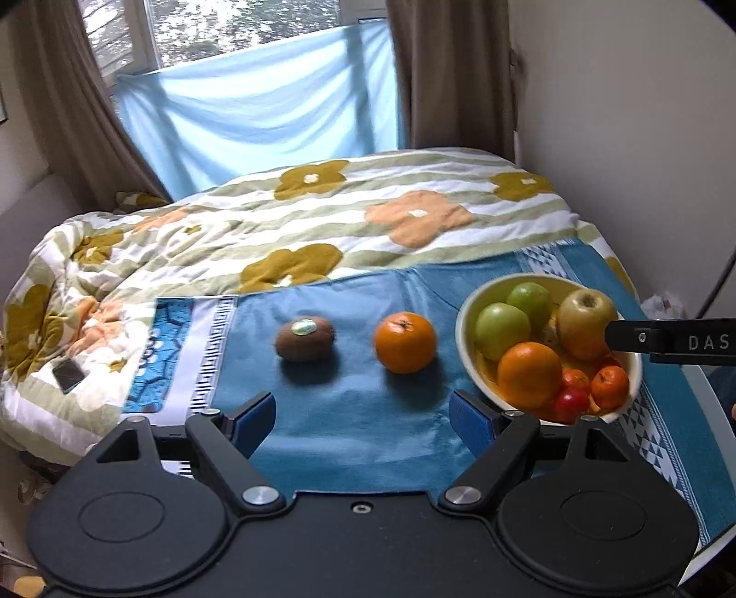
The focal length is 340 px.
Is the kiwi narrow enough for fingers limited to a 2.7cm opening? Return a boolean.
False
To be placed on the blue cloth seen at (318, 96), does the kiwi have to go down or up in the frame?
up
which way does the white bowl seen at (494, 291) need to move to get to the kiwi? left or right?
left
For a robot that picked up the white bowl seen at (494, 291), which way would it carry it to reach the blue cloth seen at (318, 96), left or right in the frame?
left
